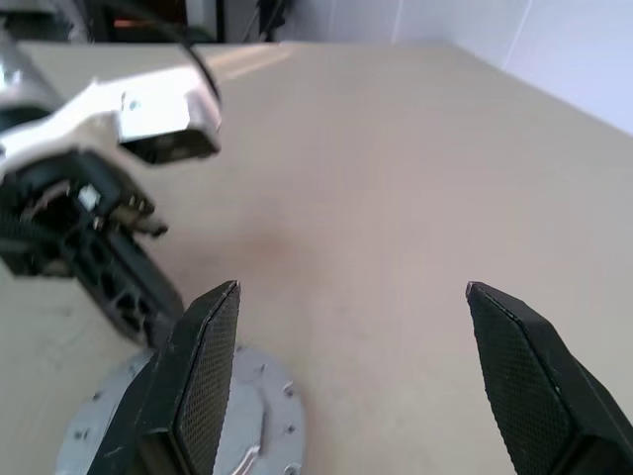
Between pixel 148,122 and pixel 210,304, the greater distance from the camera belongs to pixel 148,122.
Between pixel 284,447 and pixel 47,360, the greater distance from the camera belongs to pixel 47,360.
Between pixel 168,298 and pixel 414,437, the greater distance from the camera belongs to pixel 414,437.
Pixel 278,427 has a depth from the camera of 17.4 centimetres.
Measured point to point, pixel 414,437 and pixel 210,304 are 14.7 centimetres apart.
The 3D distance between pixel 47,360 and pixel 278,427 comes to 13.2 centimetres.
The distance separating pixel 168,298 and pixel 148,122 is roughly 7.2 centimetres.
